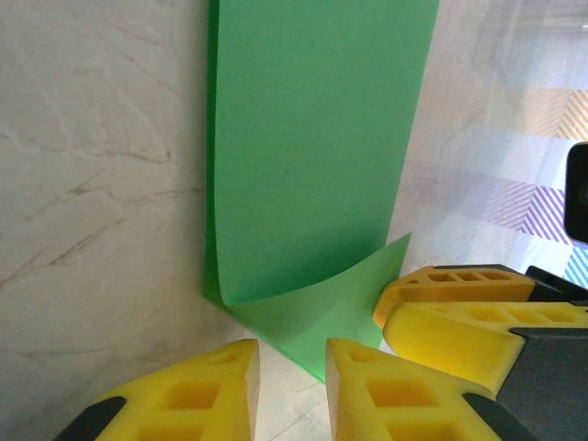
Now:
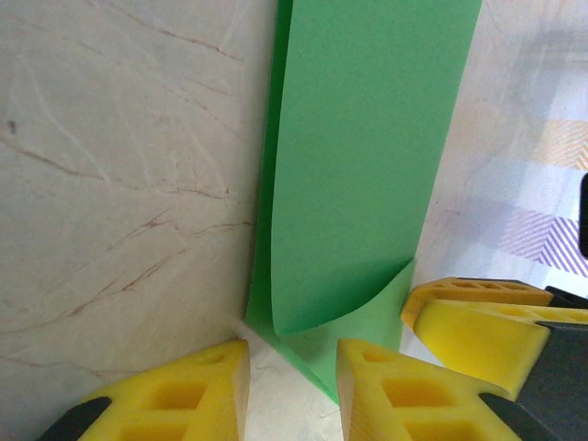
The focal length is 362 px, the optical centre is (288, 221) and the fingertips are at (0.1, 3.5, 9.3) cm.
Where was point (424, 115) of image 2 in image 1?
[392, 75]
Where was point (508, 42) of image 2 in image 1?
[482, 0]
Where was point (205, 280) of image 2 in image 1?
[151, 252]
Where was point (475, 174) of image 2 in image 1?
[451, 141]
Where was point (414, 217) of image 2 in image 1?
[387, 186]
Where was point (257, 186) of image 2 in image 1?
[203, 149]
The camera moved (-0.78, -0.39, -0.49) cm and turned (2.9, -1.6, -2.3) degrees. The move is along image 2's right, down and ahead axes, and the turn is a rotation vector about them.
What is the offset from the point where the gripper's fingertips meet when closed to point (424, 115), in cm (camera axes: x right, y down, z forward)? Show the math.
In image 1: (392, 75)
Lens distortion: small
With the camera's turn undone = (392, 75) rotated by (-2.9, 1.6, 2.3) degrees = (406, 99)
Parallax in x = 406 - 424 = -18 px
Pixels from centre = 406 - 288 = 118 px
Depth = (focal length * move right - pixels from centre * move ahead) / parallax = (362 * (-0.78) - 118 * (-0.49)) / (-18) = (-282.36 - (-57.82)) / (-18) = -224.54 / (-18) = 12.5 cm
Right of the camera = (x - centre x) * depth / focal length = (424 - 288) * 12.5 / 362 = 4.7 cm
Down from the camera = (y - centre y) * depth / focal length = (115 - 221) * 12.5 / 362 = -3.7 cm
Offset = (right, down, depth) - fingertips = (4.7, -3.7, 12.5) - (0.1, 3.5, 9.3) = (4.6, -7.2, 3.2) cm
Would closing now pinch that exact spot? no
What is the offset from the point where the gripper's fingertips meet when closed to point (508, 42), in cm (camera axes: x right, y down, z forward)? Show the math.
In image 1: (482, 0)
Lens distortion: small
With the camera's turn undone = (482, 0) rotated by (-2.9, 1.6, 2.3) degrees = (498, 29)
Parallax in y = 29 - 42 = -13 px
Pixels from centre = 29 - 221 = -192 px
Depth = (focal length * move down - pixels from centre * move ahead) / parallax = (362 * (-0.39) - (-192) * (-0.49)) / (-13) = (-141.18 - 94.08) / (-13) = -235.26 / (-13) = 18.1 cm
Right of the camera ~ 11.1 cm
Down from the camera ~ -9.1 cm
Offset = (right, down, depth) - fingertips = (11.1, -9.1, 18.1) - (0.1, 3.5, 9.3) = (11.0, -12.6, 8.8) cm
Would closing now pinch that exact spot? no
